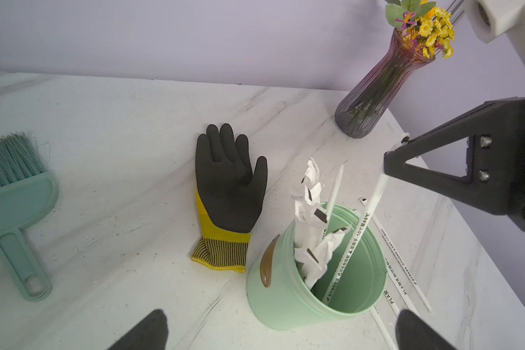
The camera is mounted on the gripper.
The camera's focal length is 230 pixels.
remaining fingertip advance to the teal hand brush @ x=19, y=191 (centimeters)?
17.8
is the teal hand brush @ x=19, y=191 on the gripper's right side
nope
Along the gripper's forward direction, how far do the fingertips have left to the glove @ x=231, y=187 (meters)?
0.271
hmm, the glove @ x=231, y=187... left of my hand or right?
left
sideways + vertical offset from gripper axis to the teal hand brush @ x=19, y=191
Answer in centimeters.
left by 30.8; down by 3.4
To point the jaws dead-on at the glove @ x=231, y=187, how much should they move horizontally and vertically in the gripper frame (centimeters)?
left by 8.4; down by 7.5
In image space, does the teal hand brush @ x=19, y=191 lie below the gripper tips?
nope
